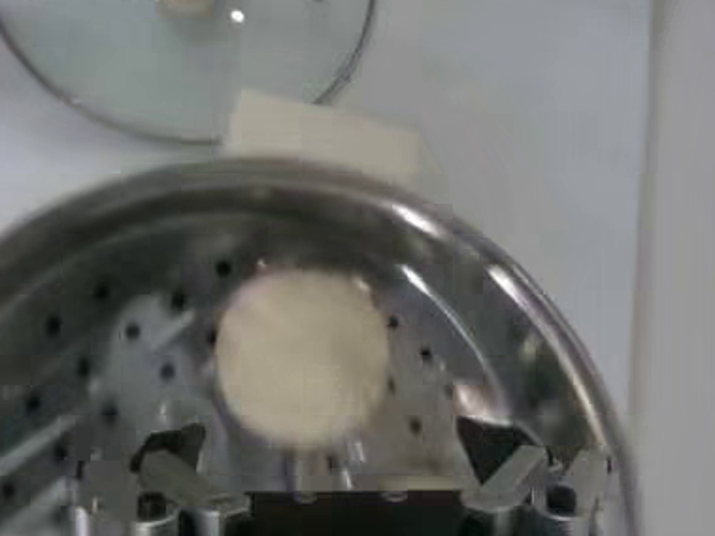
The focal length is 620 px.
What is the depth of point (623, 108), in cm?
51.8
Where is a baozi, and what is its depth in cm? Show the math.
Pixel: (299, 357)
Edges: (216, 359), (389, 359)
Apparent size = 389 - 216 = 173 px
Actual size ≈ 7.5 cm
Depth = focal length · actual size / apparent size = 620 · 7.5 / 173 = 26.9 cm
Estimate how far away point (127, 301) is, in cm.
27.7
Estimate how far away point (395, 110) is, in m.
0.472
